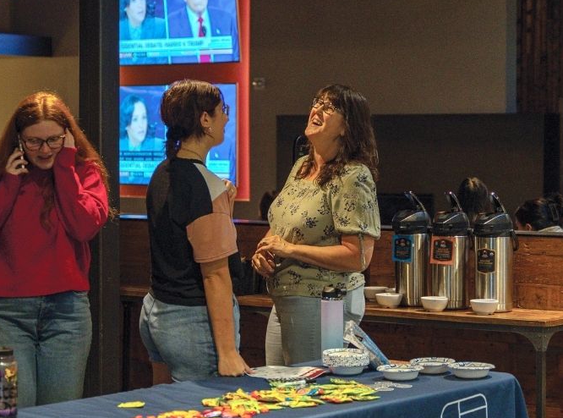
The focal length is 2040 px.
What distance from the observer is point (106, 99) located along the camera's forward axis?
25.1 feet

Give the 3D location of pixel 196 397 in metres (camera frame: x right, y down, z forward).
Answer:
(-0.22, 0.49, 5.34)

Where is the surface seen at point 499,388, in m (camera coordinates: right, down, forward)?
(0.64, 0.53, 6.03)

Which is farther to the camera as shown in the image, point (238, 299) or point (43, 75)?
point (43, 75)

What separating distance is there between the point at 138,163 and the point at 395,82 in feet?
14.2

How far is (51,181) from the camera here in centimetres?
643

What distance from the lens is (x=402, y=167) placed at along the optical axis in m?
18.1

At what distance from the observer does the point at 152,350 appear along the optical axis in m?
5.95

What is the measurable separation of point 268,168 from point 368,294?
11199 mm

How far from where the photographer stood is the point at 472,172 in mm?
17588

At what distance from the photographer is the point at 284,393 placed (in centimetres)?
537

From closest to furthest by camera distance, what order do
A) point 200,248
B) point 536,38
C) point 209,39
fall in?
point 200,248 < point 536,38 < point 209,39

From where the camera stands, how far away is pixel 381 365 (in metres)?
6.12

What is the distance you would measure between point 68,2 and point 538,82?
8.46 metres

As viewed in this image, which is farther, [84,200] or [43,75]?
[43,75]

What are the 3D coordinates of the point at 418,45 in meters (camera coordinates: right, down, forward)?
(1.27, -1.51, 18.83)

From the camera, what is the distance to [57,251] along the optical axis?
6.27m

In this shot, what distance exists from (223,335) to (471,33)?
12902 millimetres

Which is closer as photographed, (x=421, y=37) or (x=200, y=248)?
(x=200, y=248)

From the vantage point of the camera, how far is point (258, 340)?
10.4 meters

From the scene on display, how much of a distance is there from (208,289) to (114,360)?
223 centimetres

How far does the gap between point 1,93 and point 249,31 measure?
618cm

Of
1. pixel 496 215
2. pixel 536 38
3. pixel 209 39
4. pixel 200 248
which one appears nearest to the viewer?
pixel 200 248
